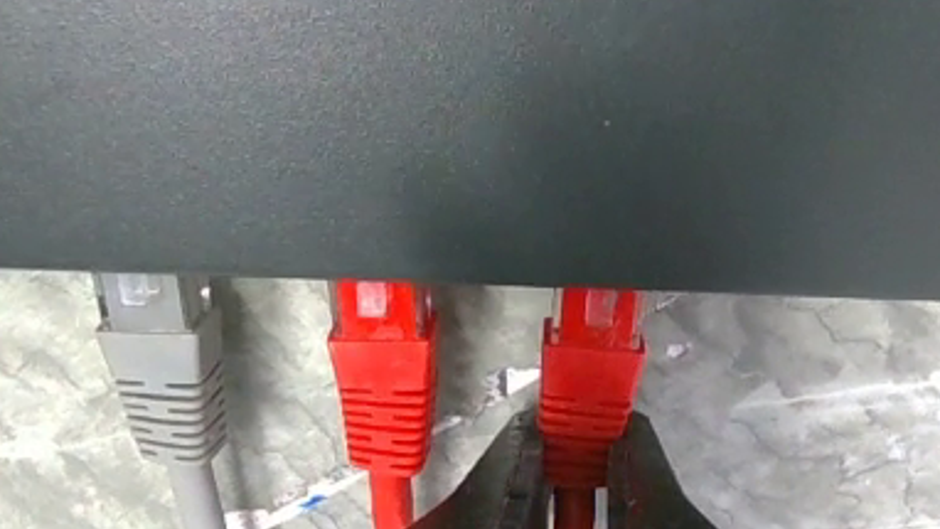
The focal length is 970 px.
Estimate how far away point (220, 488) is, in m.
0.154
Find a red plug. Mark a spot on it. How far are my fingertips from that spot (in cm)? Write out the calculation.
Where the fingertips would meet: at (576, 432), depth ≈ 14.9 cm
Red plug: at (387, 330), depth ≈ 12.2 cm
Ahead = object depth - fingertip depth = 12.2 - 14.9 = -2.7 cm
Right of the fingertips ≈ -2.3 cm
Down from the fingertips ≈ -1.6 cm
Distance = √(ahead² + right² + down²) = √((-2.7)² + (-2.3)² + (-1.6)²) = 3.9 cm
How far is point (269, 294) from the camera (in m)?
0.140
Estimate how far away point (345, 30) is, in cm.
9.8
